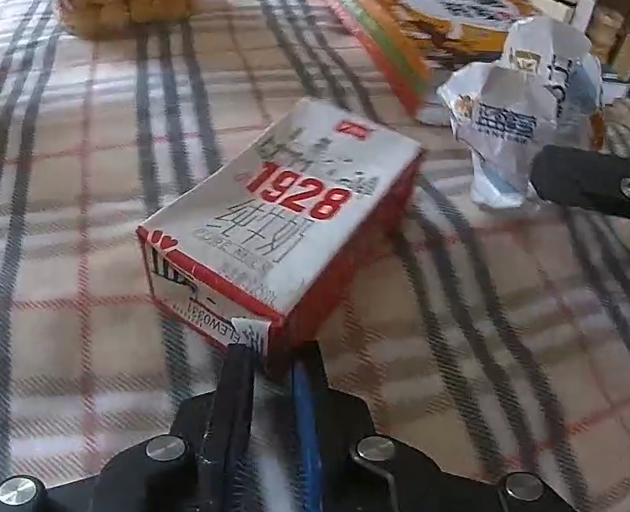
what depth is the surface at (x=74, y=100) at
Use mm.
approximately 199 millimetres
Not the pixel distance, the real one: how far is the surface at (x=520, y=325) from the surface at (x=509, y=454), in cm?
approximately 4.5 centimetres
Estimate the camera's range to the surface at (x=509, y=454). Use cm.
approximately 12.4 centimetres
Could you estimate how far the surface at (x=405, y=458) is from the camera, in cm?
approximately 7.9 centimetres
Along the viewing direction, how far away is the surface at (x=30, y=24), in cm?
approximately 24.4 centimetres
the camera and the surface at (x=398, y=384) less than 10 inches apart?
yes
